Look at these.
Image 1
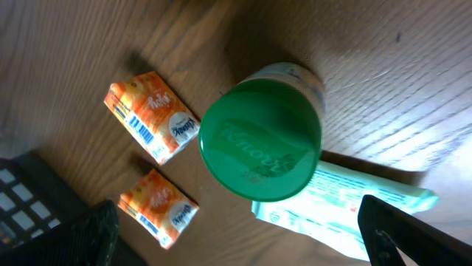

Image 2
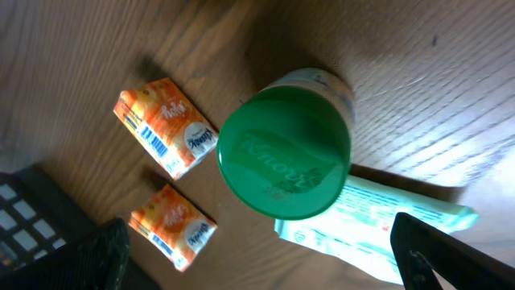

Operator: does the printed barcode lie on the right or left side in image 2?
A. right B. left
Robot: B
